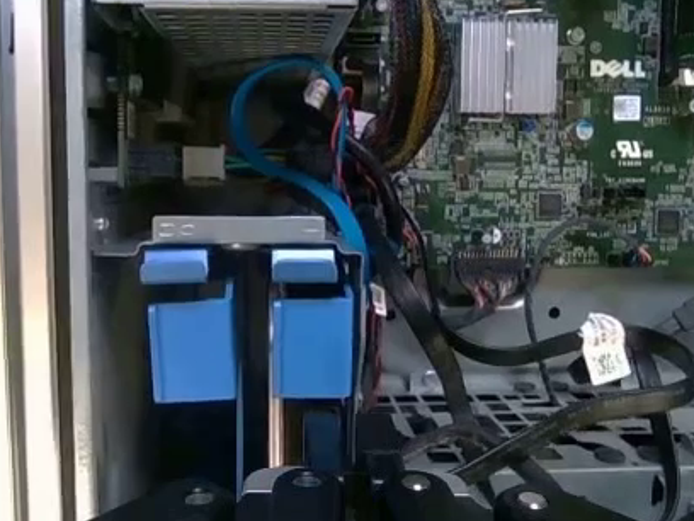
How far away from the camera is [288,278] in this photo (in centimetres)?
16.8

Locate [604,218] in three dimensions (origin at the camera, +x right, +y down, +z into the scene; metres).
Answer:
(0.120, -0.020, 0.323)

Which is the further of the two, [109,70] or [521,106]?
[521,106]

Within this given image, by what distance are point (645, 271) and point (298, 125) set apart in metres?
0.198

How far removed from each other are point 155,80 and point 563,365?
242 millimetres

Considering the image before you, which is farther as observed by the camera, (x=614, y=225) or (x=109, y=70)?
(x=614, y=225)

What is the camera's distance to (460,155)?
311 mm

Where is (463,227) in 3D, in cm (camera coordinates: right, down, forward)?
(5.3, -1.6, 31.6)

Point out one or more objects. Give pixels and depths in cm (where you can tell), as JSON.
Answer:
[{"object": "curved blue cable", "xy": [312, 183]}, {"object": "green motherboard", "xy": [597, 106], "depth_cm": 31.6}]

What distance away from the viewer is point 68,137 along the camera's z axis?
0.150 m

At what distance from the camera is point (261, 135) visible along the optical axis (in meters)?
0.244

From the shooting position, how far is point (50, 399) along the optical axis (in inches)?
12.77

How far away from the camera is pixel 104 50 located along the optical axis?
165 millimetres

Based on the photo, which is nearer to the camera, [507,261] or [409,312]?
[409,312]

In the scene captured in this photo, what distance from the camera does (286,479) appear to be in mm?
119

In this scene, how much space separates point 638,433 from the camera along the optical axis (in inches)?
11.29

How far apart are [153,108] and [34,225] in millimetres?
157

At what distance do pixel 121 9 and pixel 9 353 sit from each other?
0.739ft
